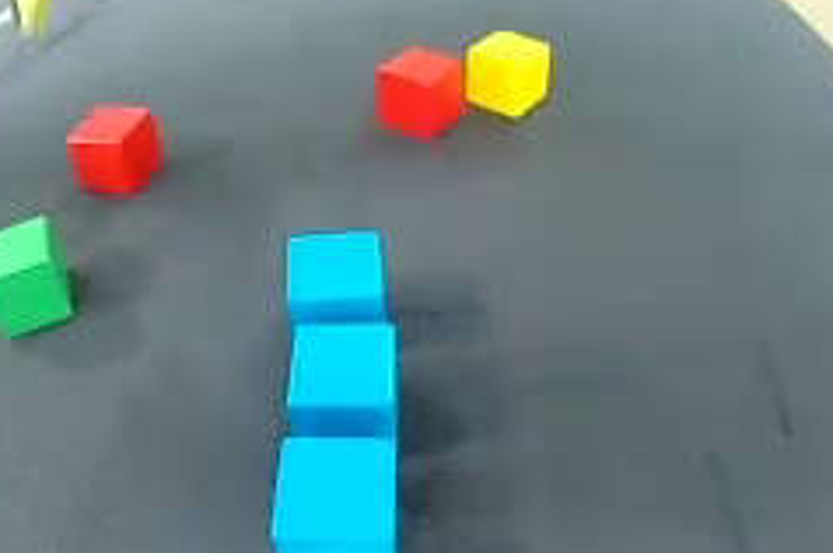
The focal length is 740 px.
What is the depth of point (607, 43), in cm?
39.7
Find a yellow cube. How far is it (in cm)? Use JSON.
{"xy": [512, 64], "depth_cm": 32.6}
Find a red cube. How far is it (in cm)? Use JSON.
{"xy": [117, 148], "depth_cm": 29.7}
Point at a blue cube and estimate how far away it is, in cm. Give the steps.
Pixel: (334, 481)
Endpoints: (274, 512), (397, 512)
Size in pixels = 397 − 274 = 123 px
Real size ≈ 3.0 cm
Distance from the camera = focal length × real size / size in pixels = 740 × 3.0 / 123 = 18.0 cm
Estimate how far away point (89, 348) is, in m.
0.26
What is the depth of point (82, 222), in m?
0.30
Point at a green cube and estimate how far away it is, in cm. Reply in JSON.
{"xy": [22, 257], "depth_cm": 24.9}
